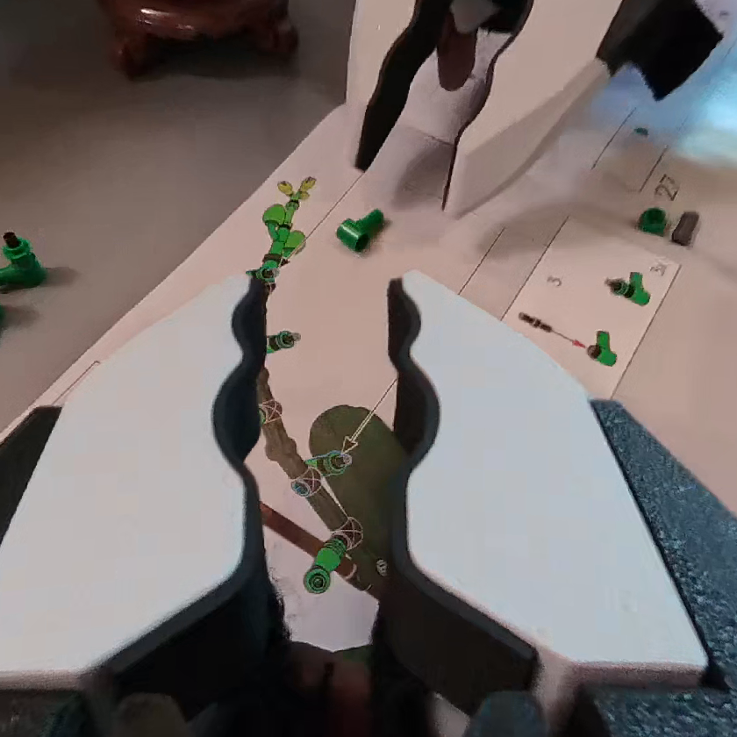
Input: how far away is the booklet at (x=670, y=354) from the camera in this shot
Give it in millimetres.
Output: about 205 mm
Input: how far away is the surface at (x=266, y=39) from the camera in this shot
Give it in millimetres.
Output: about 261 mm
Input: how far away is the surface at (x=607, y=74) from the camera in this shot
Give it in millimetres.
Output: about 177 mm
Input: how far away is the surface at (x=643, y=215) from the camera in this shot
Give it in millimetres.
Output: about 229 mm
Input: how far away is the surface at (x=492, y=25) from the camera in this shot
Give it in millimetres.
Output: about 240 mm
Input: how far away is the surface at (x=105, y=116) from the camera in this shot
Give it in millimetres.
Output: about 250 mm
